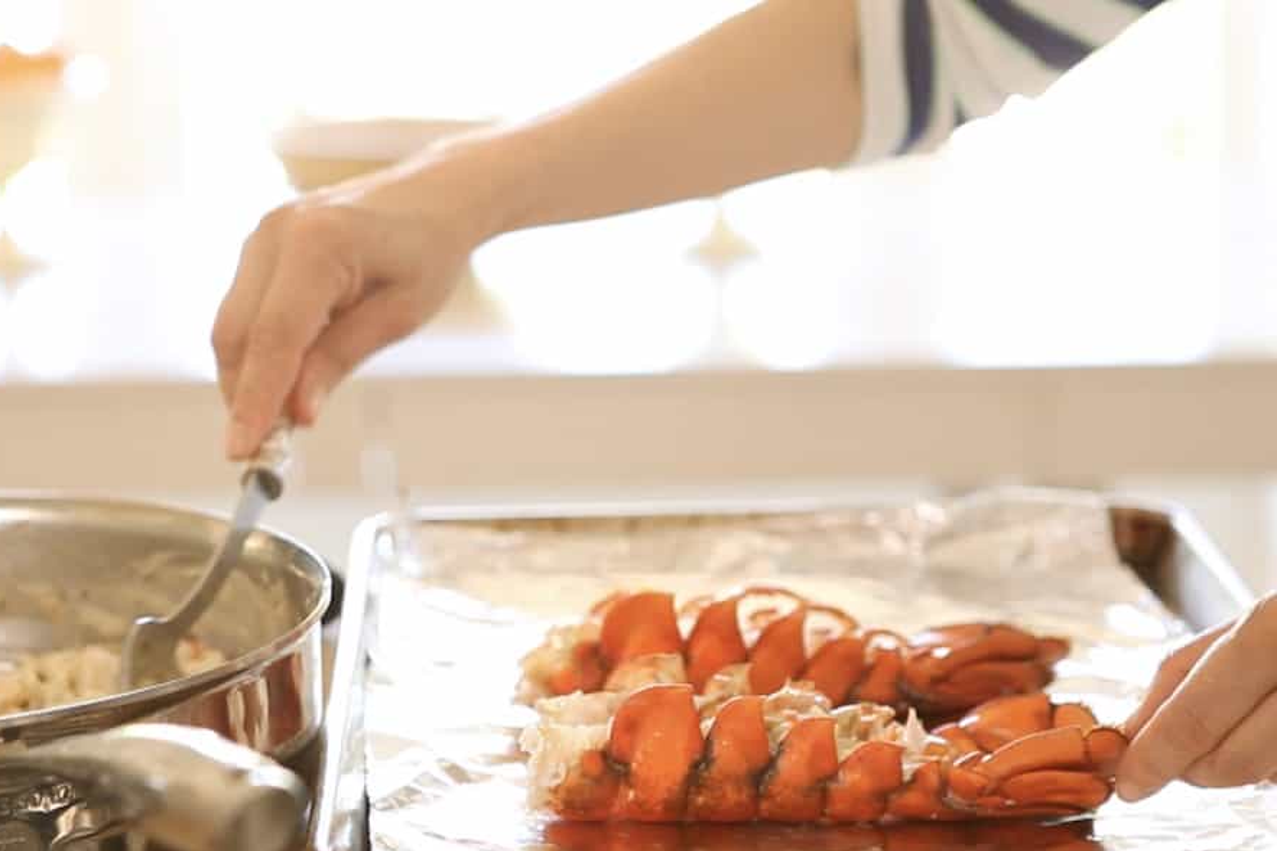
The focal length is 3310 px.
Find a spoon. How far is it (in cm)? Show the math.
Location: (247, 506)
Opposite edges: (130, 687), (289, 434)
Size in pixels = sqrt((289 - 130)^2 + (687 - 434)^2) = 299 px
Physical size ≈ 9.1 cm
Distance from the camera = focal length * physical size / size in pixels = 3310 * 9.1 / 299 = 100.7 cm
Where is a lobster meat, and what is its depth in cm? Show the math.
Location: (812, 756)
Opposite edges: (522, 746), (1114, 762)
Size in pixels = sqrt((1114 - 522)^2 + (762 - 746)^2) = 592 px
Physical size ≈ 16.5 cm
Distance from the camera = focal length * physical size / size in pixels = 3310 * 16.5 / 592 = 92.3 cm
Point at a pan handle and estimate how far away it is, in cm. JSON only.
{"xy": [72, 809], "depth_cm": 84.1}
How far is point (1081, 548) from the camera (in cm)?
116.8
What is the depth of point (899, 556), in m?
1.181
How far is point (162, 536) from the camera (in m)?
1.035
